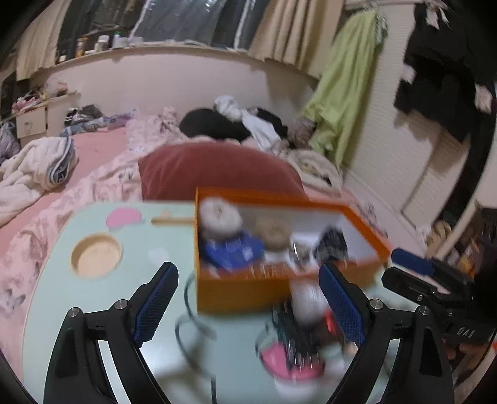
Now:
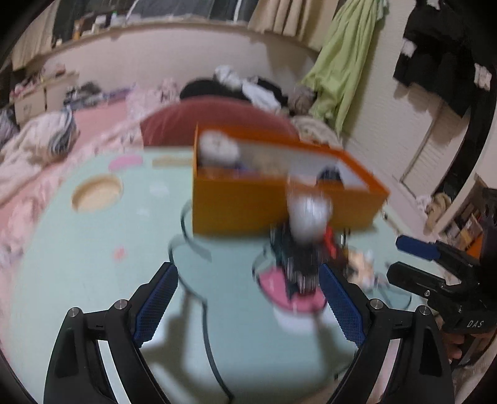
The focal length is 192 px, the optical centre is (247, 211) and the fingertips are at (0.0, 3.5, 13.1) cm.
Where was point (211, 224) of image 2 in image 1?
[215, 307]
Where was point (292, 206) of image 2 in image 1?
[296, 292]
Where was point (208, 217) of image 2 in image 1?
[212, 301]
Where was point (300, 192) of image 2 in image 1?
[303, 279]
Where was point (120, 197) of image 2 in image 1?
[119, 261]
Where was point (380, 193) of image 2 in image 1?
[382, 252]
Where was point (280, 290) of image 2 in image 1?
[281, 363]
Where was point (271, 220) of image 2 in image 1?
[273, 297]
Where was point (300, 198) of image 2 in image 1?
[303, 285]
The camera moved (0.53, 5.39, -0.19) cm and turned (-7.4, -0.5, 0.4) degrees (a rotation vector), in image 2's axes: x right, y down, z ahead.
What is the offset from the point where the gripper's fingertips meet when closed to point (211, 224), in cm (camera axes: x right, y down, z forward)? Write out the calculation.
In image 1: (215, 307)
Lens distortion: too large to triangulate
Depth ≈ 17.3 cm
Right of the camera = (x - centre x) * depth / focal length = (211 - 247) * 17.3 / 192 = -3.2 cm
Down from the camera = (y - centre y) * depth / focal length = (224 - 211) * 17.3 / 192 = 1.2 cm
From the fingertips = (right, down, depth) - fingertips = (-3.2, 1.2, 17.3) - (0.0, 3.5, 13.1) = (-3.2, -2.3, 4.2) cm
If I closed now, would that point be between the fingertips? no
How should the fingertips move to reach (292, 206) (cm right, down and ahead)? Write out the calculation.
In image 1: (296, 292)
Lens distortion: too large to triangulate
Depth ≈ 15.9 cm
Right of the camera = (x - centre x) * depth / focal length = (292 - 247) * 15.9 / 192 = 3.7 cm
Down from the camera = (y - centre y) * depth / focal length = (206 - 211) * 15.9 / 192 = -0.4 cm
From the fingertips = (right, down, depth) - fingertips = (3.7, -0.4, 15.9) - (0.0, 3.5, 13.1) = (3.7, -3.9, 2.8) cm
If I closed now, would that point be between the fingertips? no
